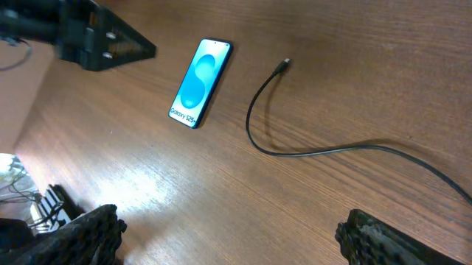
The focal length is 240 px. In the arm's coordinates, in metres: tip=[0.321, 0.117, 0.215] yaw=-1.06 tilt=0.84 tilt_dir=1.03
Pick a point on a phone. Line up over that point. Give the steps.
Phone: pixel (214, 50)
Spot straight below the gripper: (325, 205)
Offset right in the picture: about -0.162 m
Offset up in the picture: about 0.261 m
Picture right, in the arm's axes = (cos(yaw), sin(yaw)) = (cos(-1.06), sin(-1.06)) = (0.489, -0.872)
Picture up, in the arm's axes = (-sin(yaw), cos(yaw)) = (0.872, 0.489)
Move = offset right * picture right + offset up * picture up = -0.162 * (0.489, -0.872) + 0.261 * (0.872, 0.489) = (0.148, 0.269) m
Target = tip + move = (0.321, 0.117) + (0.148, 0.269) = (0.469, 0.386) m
Length of the move = sqrt(0.148^2 + 0.269^2) = 0.307 m
Already lined up (within 0.02 m)? 0.307 >= 0.02, so no
